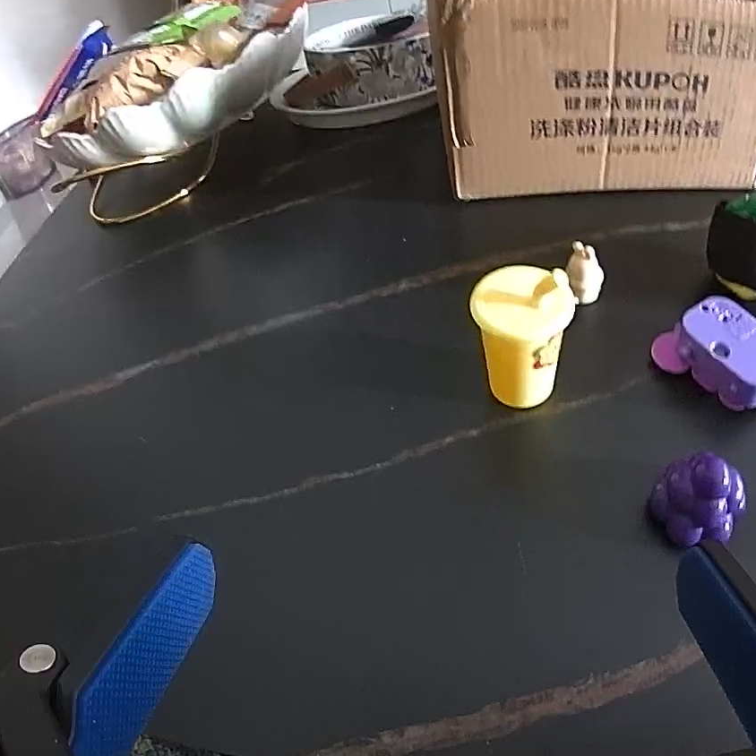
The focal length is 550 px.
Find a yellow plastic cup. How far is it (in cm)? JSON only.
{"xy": [524, 307], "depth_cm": 21.9}
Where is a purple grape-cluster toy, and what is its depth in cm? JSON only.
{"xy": [699, 497], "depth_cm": 19.1}
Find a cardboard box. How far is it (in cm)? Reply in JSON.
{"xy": [584, 73], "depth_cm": 29.0}
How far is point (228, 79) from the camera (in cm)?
34.8
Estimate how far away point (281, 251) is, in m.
0.357
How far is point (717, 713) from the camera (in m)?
0.159
